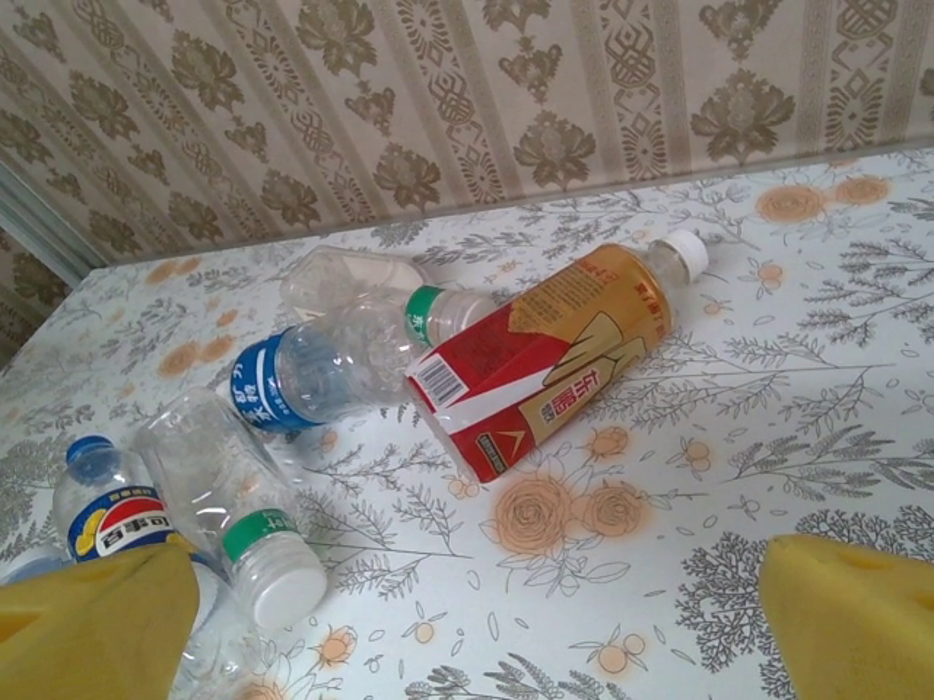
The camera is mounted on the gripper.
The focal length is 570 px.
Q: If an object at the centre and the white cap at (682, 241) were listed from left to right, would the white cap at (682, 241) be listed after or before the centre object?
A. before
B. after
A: B
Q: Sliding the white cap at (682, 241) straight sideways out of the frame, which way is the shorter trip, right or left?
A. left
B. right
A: B
